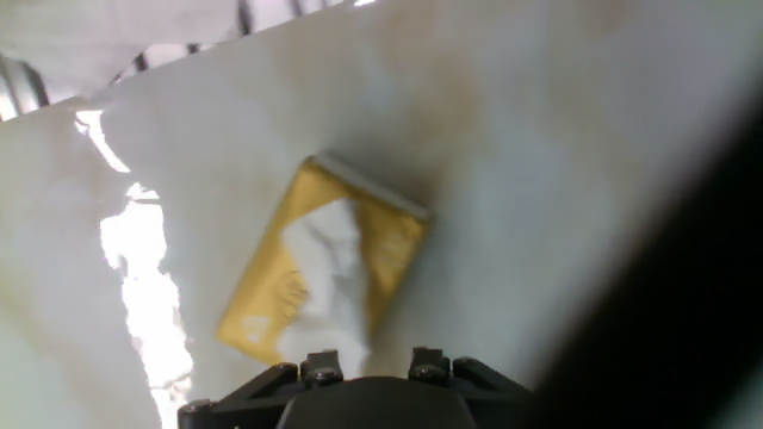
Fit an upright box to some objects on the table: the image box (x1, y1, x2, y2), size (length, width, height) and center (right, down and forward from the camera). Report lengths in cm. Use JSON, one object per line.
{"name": "yellow tissue pack", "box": [217, 155, 433, 365], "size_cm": [13.4, 8.9, 5.9], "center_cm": [-3.5, 3.7, 36.0]}

